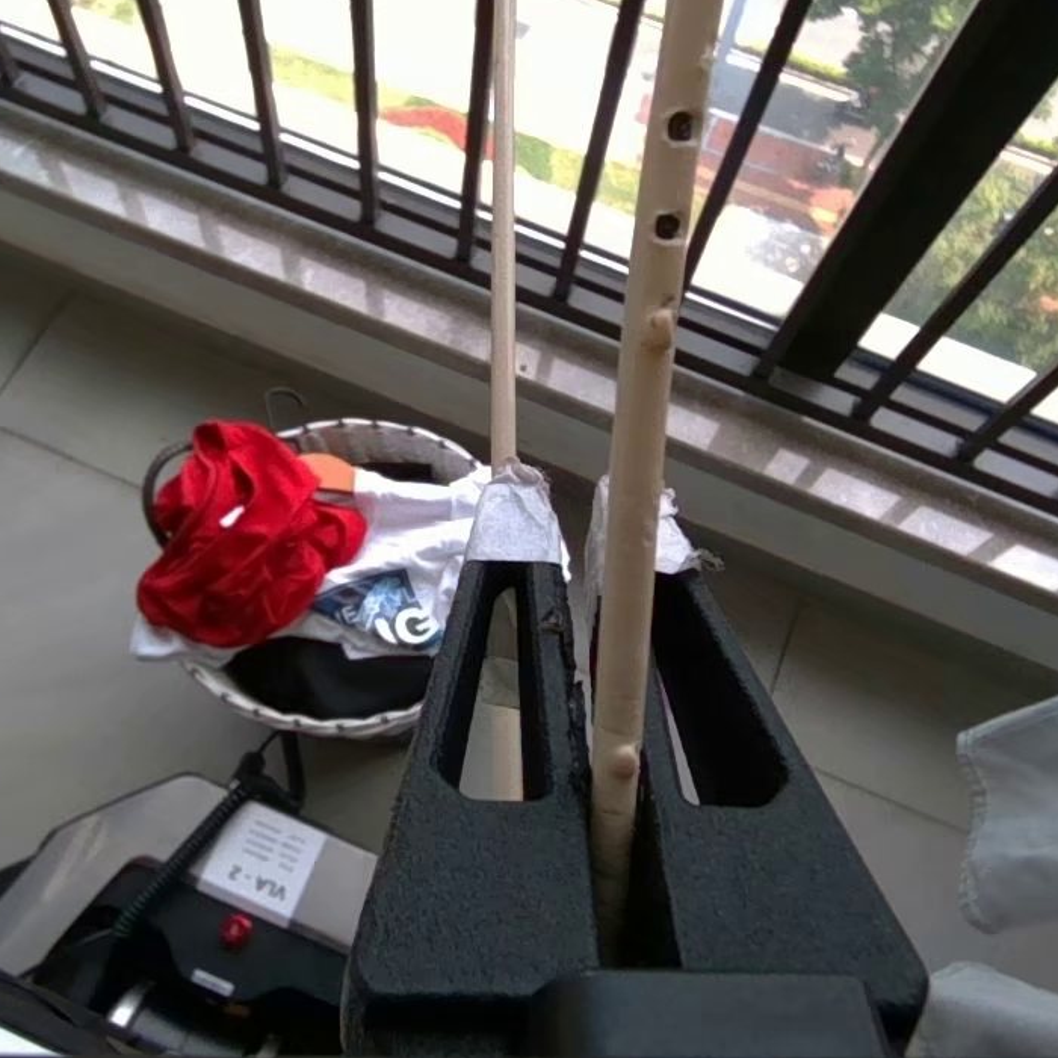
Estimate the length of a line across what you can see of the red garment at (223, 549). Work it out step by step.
Physical span: about 21.4 cm
Opposite edges: (156, 625), (301, 462)
Span in pixels = sqrt((301 - 156)^2 + (625 - 462)^2) = 218 px
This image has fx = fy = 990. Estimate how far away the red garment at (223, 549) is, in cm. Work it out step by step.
Distance from the camera = focal length * physical span / span in pixels = 990 * 21.4 / 218 = 97.2 cm
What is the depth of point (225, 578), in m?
0.937
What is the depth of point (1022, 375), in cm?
106.9
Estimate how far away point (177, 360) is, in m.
1.477
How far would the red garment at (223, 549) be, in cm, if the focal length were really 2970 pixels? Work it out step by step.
Distance from the camera = focal length * physical span / span in pixels = 2970 * 21.4 / 218 = 291.6 cm
